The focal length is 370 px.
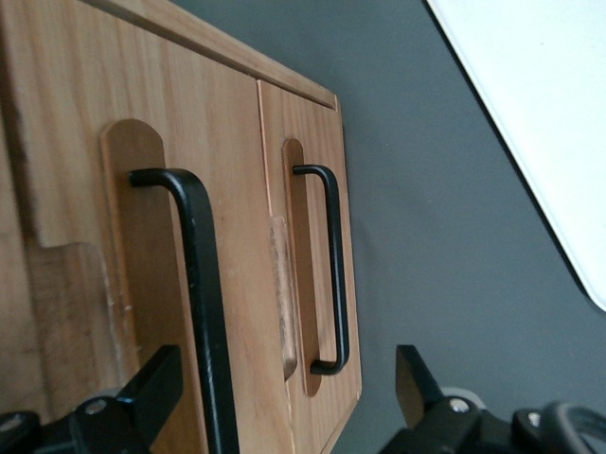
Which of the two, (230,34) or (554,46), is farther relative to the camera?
(230,34)

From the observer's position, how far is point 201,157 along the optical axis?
0.641 ft

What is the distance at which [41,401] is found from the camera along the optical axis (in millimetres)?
120

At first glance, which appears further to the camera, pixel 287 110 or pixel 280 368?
pixel 287 110

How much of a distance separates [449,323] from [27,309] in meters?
0.37

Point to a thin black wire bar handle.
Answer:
(204, 312)

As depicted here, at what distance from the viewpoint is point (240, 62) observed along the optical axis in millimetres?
231

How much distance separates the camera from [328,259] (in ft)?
1.12

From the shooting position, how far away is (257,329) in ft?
0.77

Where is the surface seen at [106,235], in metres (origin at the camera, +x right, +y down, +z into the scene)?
(-0.079, 0.003, 0.142)

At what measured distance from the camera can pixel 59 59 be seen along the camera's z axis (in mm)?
130

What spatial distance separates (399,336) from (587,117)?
275 millimetres

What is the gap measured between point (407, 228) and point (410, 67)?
0.16m

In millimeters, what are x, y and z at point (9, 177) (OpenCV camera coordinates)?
(-94, -16, 115)

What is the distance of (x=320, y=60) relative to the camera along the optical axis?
400mm

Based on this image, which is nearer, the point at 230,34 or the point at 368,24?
the point at 368,24

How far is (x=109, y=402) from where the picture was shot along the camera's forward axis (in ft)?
0.33

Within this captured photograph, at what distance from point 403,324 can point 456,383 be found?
0.266 ft
